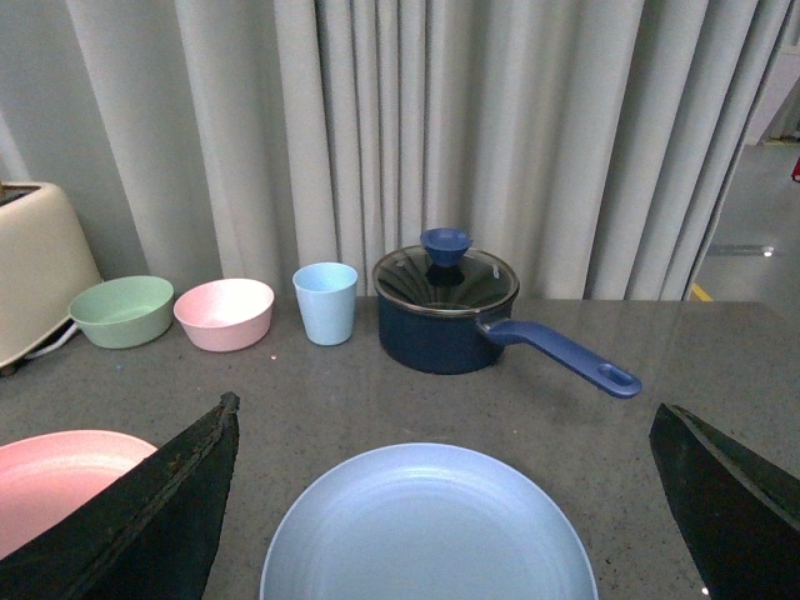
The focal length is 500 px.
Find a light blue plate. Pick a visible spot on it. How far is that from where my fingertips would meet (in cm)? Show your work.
Where the fingertips would meet: pixel (439, 417), depth ~ 10.0 cm
Light blue plate: pixel (425, 525), depth ~ 38.2 cm
Ahead = object depth - fingertip depth = 38.2 - 10.0 = 28.2 cm
Right of the fingertips ~ 1.1 cm
Down from the fingertips ~ 14.7 cm
Straight-line distance = sqrt(ahead**2 + right**2 + down**2) = sqrt(28.2**2 + 1.1**2 + 14.7**2) = 31.8 cm
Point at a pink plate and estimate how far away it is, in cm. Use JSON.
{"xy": [56, 481], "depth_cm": 40.6}
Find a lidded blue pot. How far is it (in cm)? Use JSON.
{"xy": [443, 319], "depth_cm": 51.4}
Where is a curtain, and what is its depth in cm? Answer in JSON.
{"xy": [374, 125], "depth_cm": 57.8}
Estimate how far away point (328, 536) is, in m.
0.368
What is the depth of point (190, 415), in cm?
49.6
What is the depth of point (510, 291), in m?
0.545
